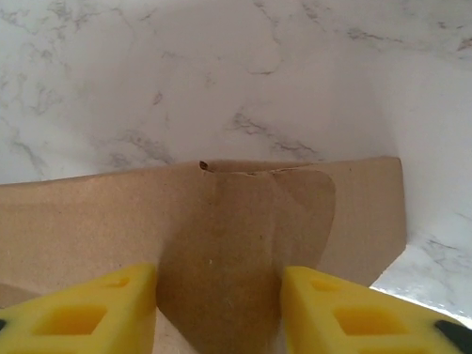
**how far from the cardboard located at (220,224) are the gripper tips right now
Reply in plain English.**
Right now, the cardboard located at (220,224) is 2.0 centimetres from the gripper tips.

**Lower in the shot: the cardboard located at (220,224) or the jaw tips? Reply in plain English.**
The jaw tips are lower in the shot.

